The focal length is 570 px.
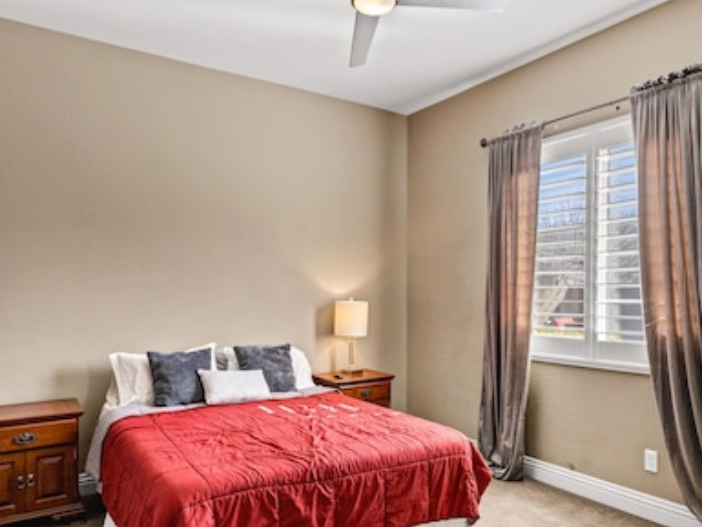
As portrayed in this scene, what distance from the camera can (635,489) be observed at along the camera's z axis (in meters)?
3.32

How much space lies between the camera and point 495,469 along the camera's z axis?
4061 mm

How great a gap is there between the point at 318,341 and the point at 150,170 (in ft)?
6.20

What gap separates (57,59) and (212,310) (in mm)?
1959

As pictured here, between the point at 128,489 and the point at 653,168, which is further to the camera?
the point at 653,168

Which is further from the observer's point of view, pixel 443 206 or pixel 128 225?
pixel 443 206

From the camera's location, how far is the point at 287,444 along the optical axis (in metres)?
2.77

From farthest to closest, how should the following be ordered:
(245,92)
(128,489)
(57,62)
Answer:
1. (245,92)
2. (57,62)
3. (128,489)

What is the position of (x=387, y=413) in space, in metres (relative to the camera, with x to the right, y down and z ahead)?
(0.22, 0.89, 3.34)

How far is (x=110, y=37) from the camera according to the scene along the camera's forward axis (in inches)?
159

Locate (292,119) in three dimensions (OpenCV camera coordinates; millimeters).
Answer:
(-473, -1187, 4881)

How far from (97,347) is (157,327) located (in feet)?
1.35

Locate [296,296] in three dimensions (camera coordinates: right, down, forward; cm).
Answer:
(-45, 28, 481)

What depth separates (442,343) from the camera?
496 centimetres

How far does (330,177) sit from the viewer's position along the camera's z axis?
5061mm

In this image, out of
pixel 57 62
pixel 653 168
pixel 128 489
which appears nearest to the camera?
pixel 128 489

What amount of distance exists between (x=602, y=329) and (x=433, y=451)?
1564 mm

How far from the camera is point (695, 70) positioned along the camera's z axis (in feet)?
9.94

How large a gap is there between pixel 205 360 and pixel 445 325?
6.77 ft

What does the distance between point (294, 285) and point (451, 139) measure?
1.83 meters

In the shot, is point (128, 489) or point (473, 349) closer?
point (128, 489)

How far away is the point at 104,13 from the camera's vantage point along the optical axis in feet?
12.2

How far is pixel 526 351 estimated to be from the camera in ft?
13.0
